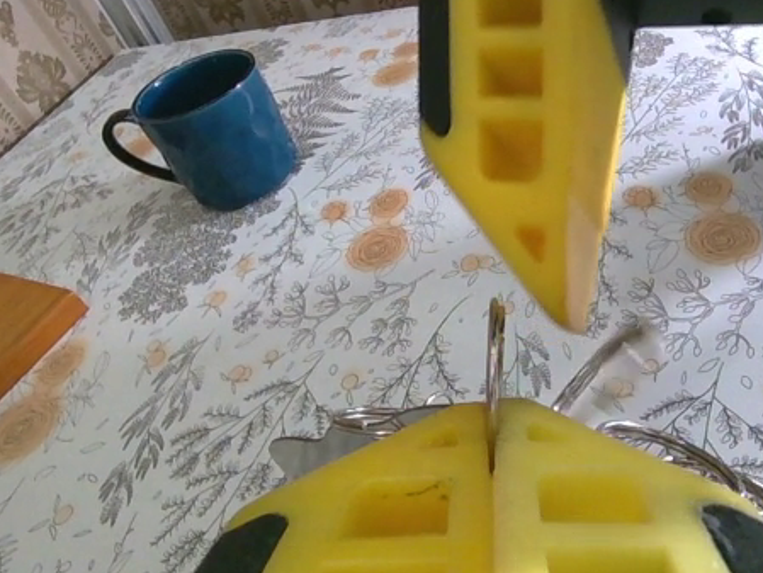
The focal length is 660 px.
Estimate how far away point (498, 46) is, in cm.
10.3
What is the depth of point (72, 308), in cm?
42.1
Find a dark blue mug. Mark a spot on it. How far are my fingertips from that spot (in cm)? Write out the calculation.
Where the fingertips would meet: pixel (494, 435), depth ≈ 9.4 cm
Dark blue mug: pixel (209, 114), depth ≈ 42.4 cm
Forward = object depth − fingertip depth = 42.4 − 9.4 = 33.0 cm
Right of the fingertips ≈ -17.6 cm
Down from the fingertips ≈ -8.5 cm
Total distance = √(forward² + right² + down²) = √(33.0² + (-17.6)² + (-8.5)²) = 38.4 cm
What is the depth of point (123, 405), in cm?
36.2
